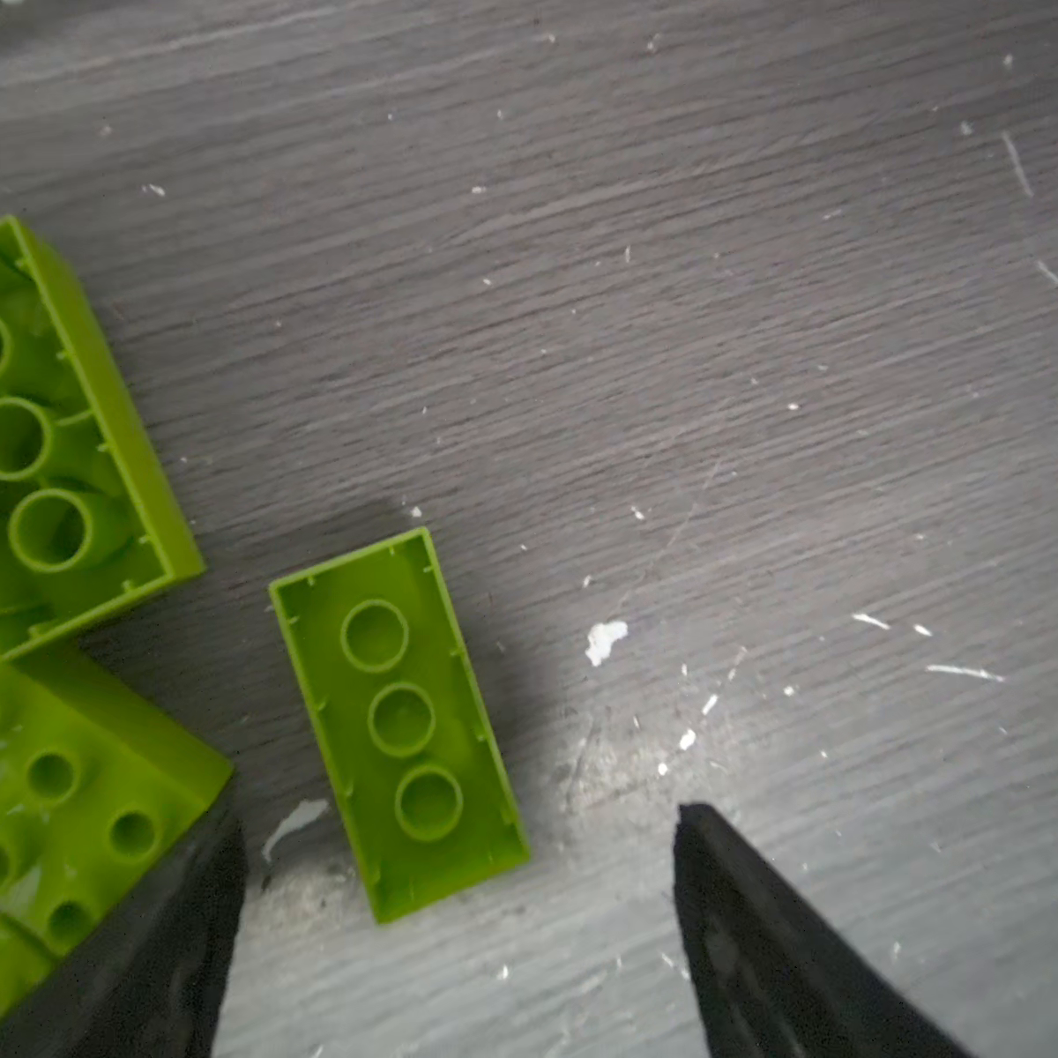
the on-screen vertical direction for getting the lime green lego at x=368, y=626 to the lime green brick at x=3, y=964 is down
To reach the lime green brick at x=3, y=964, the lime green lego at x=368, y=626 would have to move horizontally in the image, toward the left.
